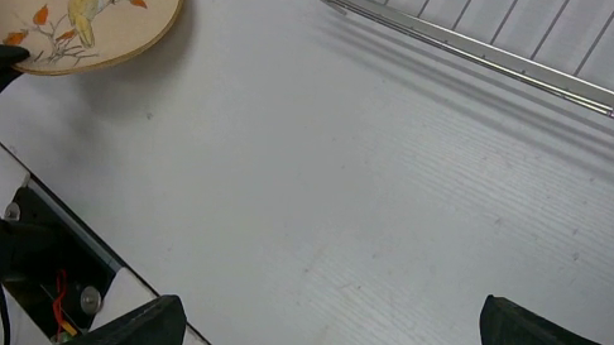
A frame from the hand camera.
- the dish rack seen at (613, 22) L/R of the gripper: right
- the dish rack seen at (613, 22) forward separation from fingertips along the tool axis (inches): 9
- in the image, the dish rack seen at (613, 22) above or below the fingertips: above
